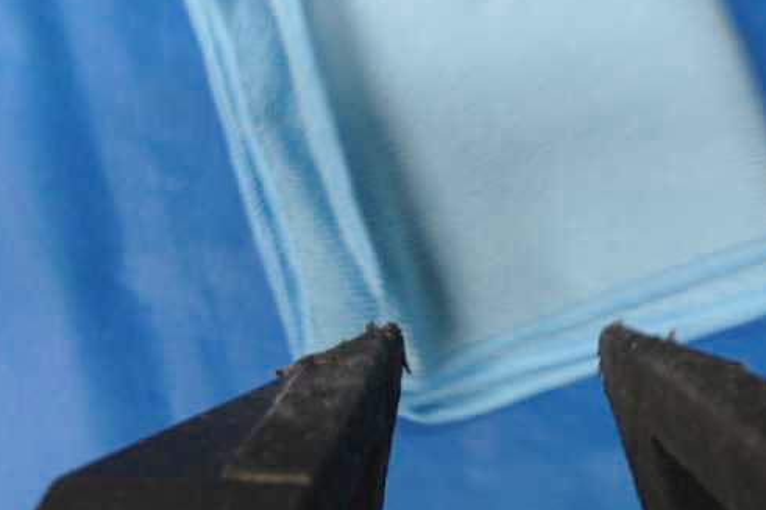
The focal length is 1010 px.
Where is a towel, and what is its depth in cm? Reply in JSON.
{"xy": [495, 119], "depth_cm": 28.3}
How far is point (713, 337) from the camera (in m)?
0.282
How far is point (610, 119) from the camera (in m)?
0.282
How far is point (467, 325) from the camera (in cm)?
28.1
